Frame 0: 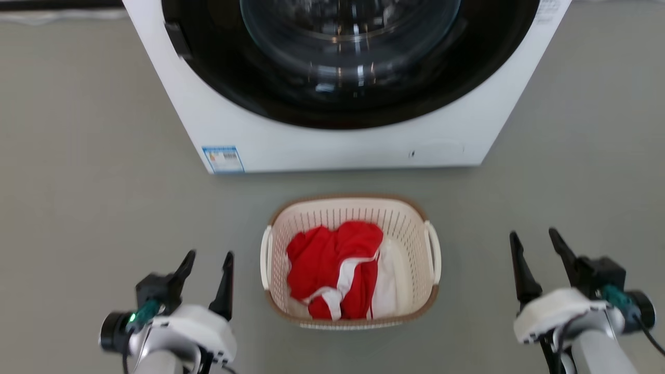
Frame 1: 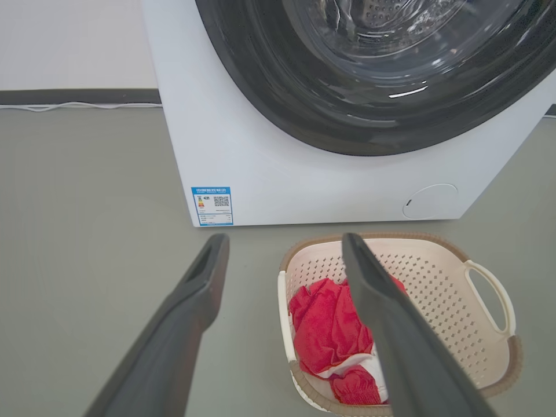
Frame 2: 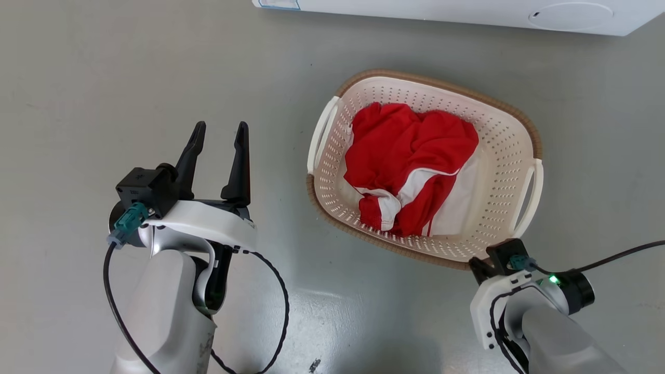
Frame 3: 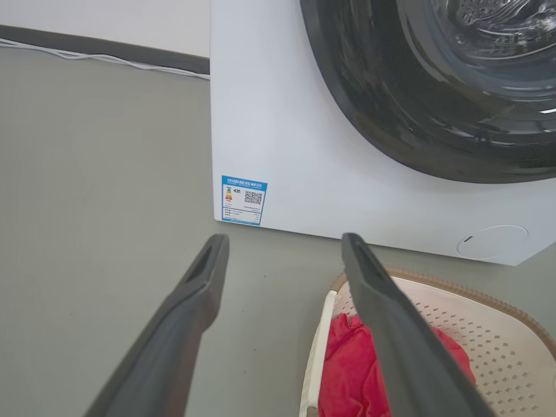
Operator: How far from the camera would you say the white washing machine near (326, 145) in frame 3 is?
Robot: ~33.4 cm.
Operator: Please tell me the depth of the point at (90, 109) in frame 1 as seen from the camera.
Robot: ~89.1 cm.
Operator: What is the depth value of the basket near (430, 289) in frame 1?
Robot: ~45.5 cm.
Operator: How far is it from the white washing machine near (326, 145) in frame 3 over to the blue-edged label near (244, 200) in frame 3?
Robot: ~16.2 cm.
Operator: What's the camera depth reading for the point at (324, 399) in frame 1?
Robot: ~29.5 cm.
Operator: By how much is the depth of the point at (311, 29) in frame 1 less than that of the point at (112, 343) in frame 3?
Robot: 6.3 cm.
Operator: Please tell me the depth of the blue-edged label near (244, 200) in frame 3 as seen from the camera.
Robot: ~43.4 cm.
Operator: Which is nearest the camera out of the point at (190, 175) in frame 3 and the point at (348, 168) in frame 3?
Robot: The point at (348, 168) in frame 3.
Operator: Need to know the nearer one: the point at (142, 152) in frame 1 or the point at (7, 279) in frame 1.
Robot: The point at (7, 279) in frame 1.
